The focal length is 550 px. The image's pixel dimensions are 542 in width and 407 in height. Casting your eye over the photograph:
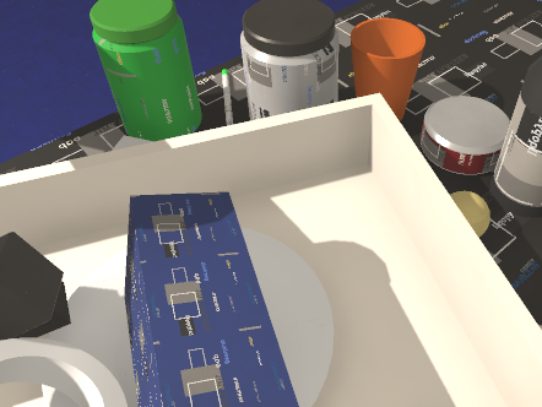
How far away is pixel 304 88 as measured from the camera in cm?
48.8

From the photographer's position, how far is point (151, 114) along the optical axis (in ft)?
1.725

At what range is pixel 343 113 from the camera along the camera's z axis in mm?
468

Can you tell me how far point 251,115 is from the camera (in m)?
0.545

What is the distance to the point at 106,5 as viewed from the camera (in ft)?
1.609

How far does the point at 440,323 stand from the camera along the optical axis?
406 millimetres

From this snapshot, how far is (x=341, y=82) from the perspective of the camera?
61.5cm

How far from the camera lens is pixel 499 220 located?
0.469 metres
